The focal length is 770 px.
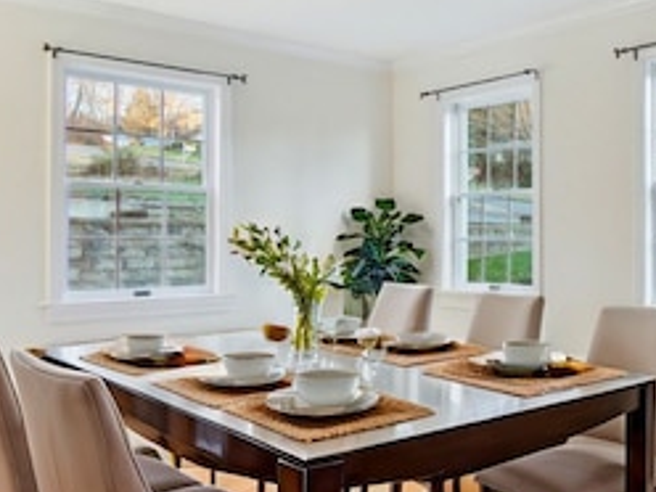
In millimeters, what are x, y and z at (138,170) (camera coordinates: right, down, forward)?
(-1009, -428, 4785)

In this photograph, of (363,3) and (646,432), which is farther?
(363,3)

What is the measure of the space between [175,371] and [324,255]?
9.36ft

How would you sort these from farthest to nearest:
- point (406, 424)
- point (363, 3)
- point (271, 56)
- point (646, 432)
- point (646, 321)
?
1. point (271, 56)
2. point (363, 3)
3. point (646, 321)
4. point (646, 432)
5. point (406, 424)

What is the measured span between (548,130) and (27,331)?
2952 millimetres

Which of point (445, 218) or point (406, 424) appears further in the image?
point (445, 218)

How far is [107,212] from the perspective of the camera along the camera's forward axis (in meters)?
4.71

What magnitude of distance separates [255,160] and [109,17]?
110cm

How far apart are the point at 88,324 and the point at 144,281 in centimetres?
38

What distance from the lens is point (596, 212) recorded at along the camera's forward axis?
396 centimetres

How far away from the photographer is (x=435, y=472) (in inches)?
67.8

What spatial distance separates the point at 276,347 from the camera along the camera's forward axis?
9.59ft

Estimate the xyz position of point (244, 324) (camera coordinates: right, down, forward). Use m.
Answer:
(-0.47, 0.49, 5.07)

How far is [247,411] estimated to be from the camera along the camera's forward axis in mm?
1933

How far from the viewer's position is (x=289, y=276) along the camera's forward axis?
2396 mm

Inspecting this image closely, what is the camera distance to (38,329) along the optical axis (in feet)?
14.7

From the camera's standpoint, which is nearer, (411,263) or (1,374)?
(1,374)

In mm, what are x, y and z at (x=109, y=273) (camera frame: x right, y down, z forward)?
(-1141, 156, 4711)

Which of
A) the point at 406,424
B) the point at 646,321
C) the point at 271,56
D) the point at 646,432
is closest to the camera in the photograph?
the point at 406,424

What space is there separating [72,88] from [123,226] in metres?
0.78

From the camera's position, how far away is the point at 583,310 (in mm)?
4041

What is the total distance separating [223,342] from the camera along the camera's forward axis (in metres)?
3.15

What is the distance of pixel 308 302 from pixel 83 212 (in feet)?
8.52
